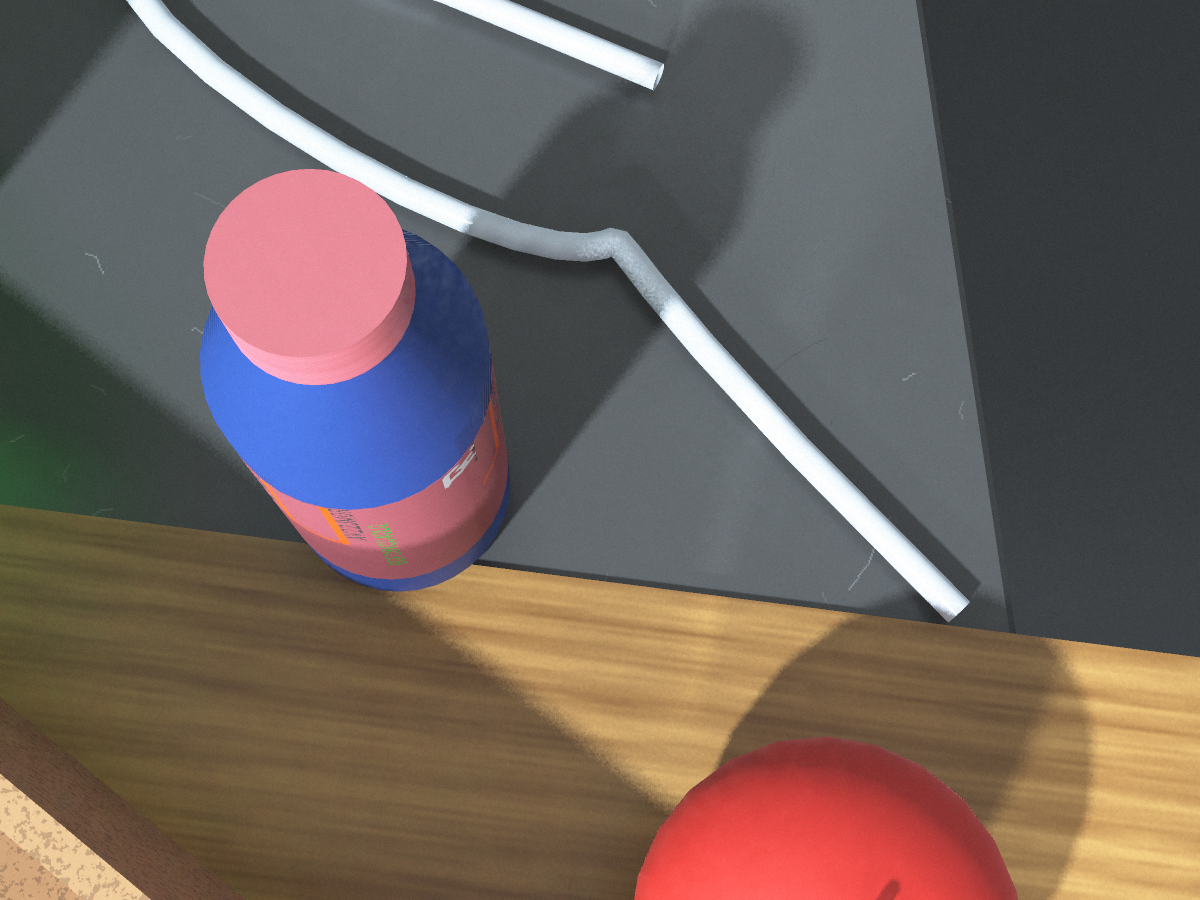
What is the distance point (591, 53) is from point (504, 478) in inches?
4.51

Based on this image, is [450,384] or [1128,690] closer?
[450,384]

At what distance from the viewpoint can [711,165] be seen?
1.261ft

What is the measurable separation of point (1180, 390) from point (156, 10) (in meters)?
0.837

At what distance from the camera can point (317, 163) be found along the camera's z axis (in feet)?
1.256

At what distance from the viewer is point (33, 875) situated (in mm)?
332

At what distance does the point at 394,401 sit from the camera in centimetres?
25.1

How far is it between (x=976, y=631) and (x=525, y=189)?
150mm

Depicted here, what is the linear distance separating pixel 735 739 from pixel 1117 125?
2.892ft

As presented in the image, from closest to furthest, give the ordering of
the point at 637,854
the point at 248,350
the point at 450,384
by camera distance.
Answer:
the point at 248,350
the point at 450,384
the point at 637,854

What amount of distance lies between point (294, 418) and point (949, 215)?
0.195 metres

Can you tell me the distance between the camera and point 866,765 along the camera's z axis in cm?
29.0

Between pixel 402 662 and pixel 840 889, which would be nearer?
pixel 840 889

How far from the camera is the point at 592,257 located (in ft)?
1.214

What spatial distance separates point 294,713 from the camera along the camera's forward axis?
0.345m

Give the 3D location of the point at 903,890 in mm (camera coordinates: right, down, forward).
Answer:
(53, 76, 271)

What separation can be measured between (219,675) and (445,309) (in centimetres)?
12.9

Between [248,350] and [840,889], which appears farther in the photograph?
[840,889]

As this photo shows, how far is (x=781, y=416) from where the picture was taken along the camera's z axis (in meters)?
0.358

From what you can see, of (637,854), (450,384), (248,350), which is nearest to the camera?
(248,350)

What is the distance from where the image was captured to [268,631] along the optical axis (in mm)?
349

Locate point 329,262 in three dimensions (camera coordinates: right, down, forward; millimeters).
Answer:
(-40, -28, 231)

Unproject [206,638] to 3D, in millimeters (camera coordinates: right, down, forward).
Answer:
(-88, 42, 349)
